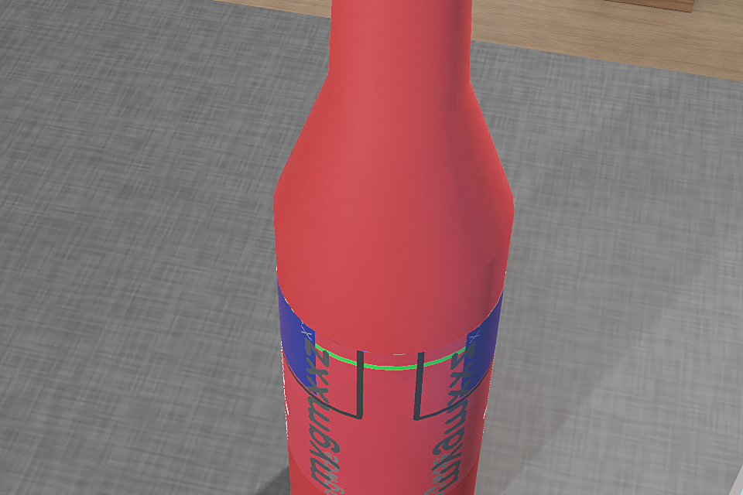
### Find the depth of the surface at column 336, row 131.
28.0 cm or so.

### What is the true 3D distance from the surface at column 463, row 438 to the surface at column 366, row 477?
I get 2.9 cm.

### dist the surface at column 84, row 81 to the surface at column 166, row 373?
approx 16.7 cm

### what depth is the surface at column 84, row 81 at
Roughly 55.2 cm.

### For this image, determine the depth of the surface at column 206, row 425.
43.2 cm.

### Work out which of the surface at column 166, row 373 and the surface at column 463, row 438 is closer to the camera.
That would be the surface at column 463, row 438.

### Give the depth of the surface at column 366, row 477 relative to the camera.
It's 35.3 cm away.

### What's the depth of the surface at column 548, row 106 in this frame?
54.6 cm.

